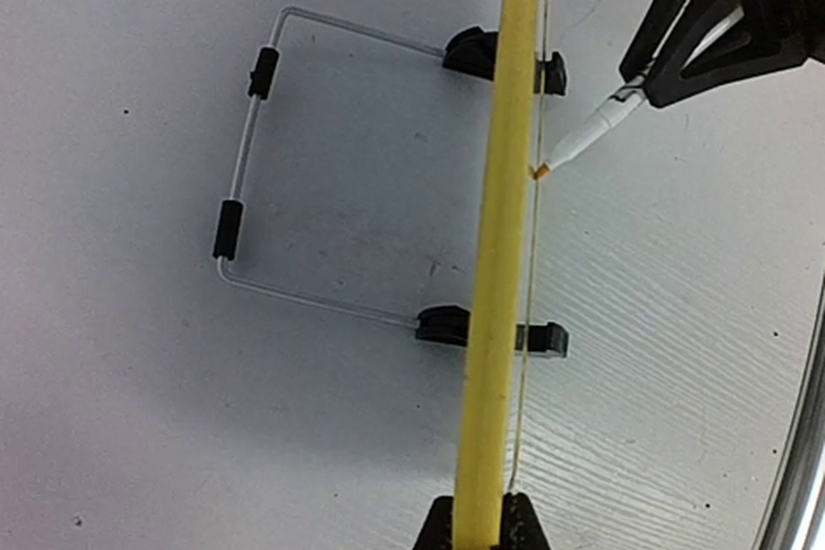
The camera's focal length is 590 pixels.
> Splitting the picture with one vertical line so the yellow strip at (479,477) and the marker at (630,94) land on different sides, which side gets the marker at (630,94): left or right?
Right
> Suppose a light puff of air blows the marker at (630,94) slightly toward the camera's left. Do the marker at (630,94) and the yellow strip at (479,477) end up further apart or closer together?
Closer together
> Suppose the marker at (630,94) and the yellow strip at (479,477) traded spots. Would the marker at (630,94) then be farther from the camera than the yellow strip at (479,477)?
No
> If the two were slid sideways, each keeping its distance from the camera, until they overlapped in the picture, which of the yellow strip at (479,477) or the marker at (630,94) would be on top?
The yellow strip
